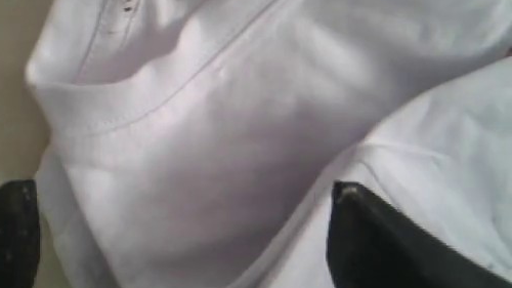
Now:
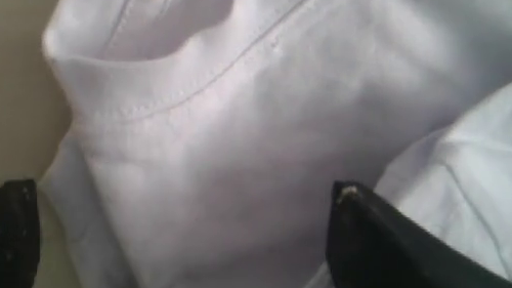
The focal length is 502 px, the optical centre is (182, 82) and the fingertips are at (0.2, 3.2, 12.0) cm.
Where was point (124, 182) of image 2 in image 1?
[94, 185]
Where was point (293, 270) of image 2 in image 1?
[240, 256]
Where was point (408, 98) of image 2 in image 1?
[335, 111]
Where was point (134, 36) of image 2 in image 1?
[100, 66]
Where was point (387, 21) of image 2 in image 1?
[312, 48]
